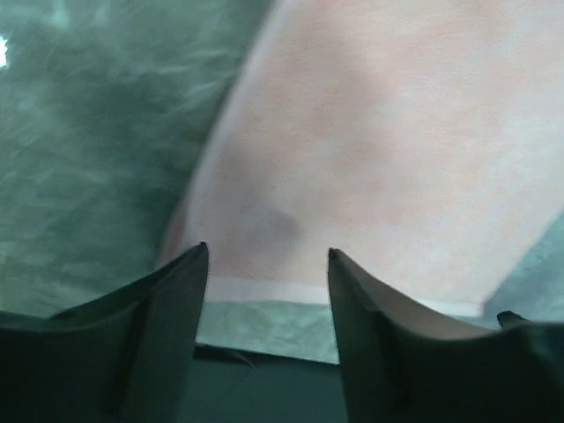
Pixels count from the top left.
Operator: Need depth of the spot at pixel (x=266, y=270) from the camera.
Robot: 205 mm
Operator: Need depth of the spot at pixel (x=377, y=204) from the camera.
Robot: 215 mm
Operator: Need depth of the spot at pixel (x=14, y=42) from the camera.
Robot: 104 mm
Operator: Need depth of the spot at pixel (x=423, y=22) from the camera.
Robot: 161 mm
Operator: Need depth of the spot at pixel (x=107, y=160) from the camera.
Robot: 133 mm
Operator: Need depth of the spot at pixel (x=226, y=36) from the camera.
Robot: 128 mm
